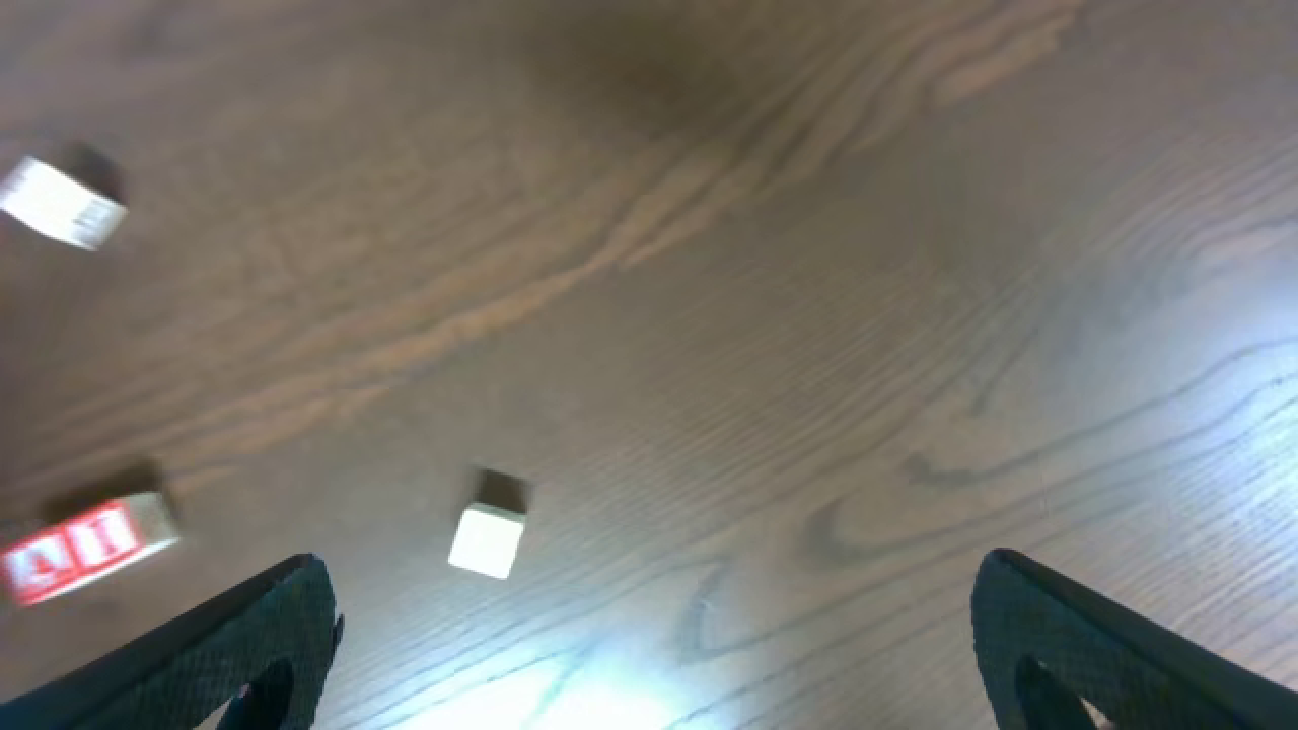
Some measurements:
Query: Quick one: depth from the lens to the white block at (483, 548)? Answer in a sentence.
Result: The z-distance from the camera to the white block at (483, 548) is 342 mm.
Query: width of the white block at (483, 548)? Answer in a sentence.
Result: The width across the white block at (483, 548) works out to 31 mm.
